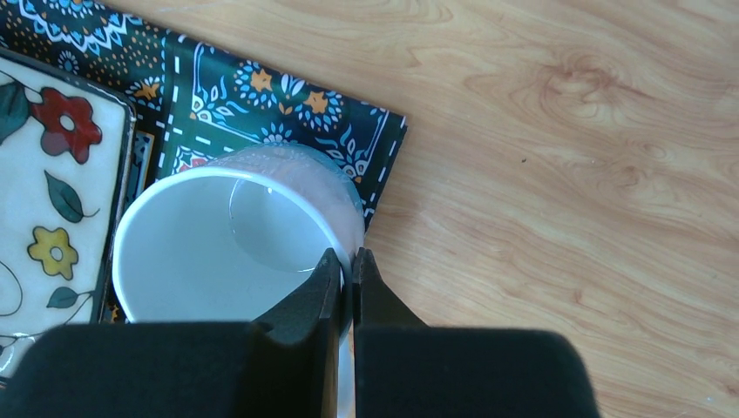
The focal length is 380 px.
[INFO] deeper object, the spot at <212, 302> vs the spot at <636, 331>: The spot at <636, 331>.
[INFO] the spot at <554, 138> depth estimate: 19.9 cm.
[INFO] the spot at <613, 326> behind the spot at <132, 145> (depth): 3.4 cm.
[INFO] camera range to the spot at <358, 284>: 10.1 cm.
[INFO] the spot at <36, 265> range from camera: 22.6 cm.
